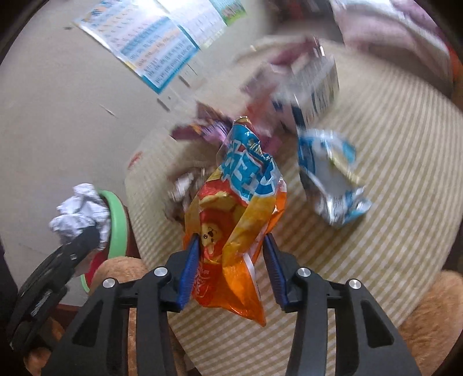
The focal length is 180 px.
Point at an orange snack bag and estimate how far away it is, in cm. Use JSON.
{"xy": [231, 226], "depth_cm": 10.4}
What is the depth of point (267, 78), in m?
0.188
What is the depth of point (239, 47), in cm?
94.0
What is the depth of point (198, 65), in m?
0.745
